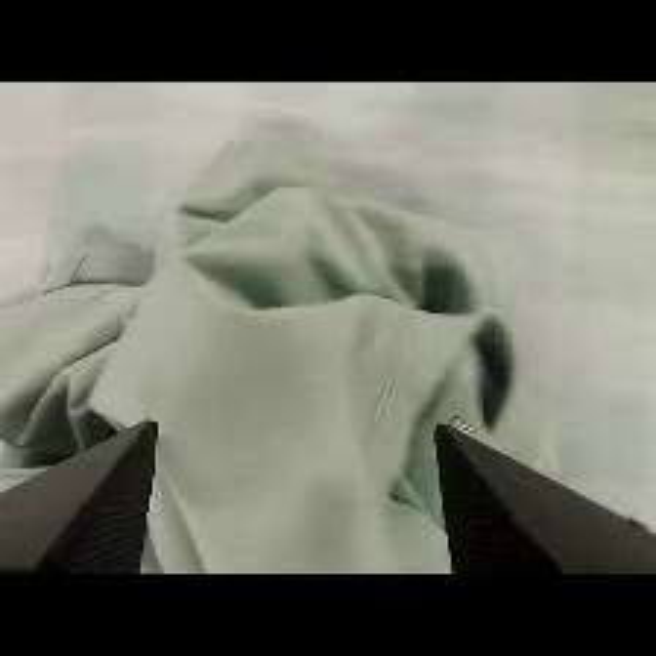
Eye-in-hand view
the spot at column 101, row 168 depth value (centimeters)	31.5
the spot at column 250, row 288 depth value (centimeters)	27.0
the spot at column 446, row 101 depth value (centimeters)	31.8
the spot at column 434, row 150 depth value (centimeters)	31.7
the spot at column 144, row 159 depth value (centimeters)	31.5
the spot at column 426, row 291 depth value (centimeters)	29.0
